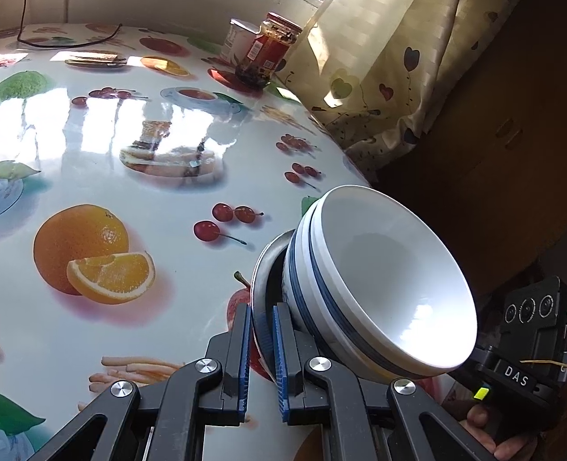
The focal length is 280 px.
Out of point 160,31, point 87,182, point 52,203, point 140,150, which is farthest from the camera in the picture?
point 160,31

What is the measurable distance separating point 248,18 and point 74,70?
18.16 inches

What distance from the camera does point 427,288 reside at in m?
0.153

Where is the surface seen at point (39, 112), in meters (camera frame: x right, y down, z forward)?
(-0.220, -0.115, 0.159)

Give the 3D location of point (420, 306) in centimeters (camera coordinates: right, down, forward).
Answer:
(8.6, 4.6, 15.0)

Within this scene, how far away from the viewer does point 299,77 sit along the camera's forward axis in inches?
22.75

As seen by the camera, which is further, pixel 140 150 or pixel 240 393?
pixel 140 150

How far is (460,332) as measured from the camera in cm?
11.7

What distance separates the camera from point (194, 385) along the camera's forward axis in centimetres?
6.4

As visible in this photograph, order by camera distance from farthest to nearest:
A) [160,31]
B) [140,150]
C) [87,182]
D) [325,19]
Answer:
[325,19], [160,31], [140,150], [87,182]

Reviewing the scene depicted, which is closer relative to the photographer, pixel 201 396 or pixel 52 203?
pixel 201 396

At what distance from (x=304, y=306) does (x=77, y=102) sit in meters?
0.276

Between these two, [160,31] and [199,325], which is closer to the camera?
[199,325]

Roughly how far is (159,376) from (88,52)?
1.368ft

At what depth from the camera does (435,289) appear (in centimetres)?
15.0

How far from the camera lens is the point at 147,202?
7.03 inches

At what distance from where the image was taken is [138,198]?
0.579ft

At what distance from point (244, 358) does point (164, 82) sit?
0.342 m

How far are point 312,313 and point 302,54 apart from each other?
634 millimetres

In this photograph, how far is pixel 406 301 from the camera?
0.154 metres

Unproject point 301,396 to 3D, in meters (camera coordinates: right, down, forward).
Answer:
(0.006, 0.046, 0.067)

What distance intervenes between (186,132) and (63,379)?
239 millimetres

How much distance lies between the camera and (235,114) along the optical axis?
327 mm
